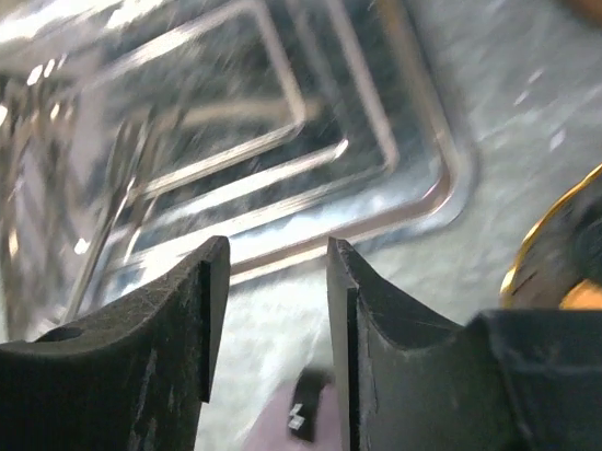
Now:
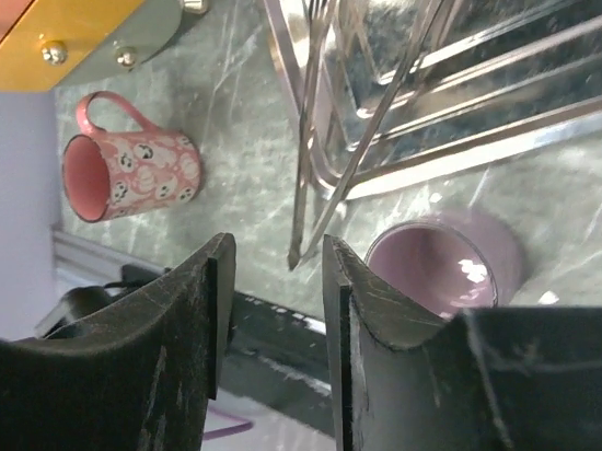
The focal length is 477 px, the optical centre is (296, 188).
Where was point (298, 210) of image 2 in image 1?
hidden
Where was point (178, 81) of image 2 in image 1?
out of view
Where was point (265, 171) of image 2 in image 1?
out of view
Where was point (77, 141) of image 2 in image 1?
out of view
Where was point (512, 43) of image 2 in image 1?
[221, 180]
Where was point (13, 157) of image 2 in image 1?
out of view
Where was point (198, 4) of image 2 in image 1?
out of view
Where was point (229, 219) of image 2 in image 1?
out of view
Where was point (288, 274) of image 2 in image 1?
hidden
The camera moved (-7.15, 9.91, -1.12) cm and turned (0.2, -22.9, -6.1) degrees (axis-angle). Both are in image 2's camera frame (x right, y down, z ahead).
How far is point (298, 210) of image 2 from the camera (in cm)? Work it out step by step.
In image 1: hidden, so can't triangulate
Estimated depth ≈ 44.4 cm
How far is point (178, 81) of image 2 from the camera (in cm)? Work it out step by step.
In image 1: out of view, so can't triangulate
Estimated depth ≈ 53.8 cm
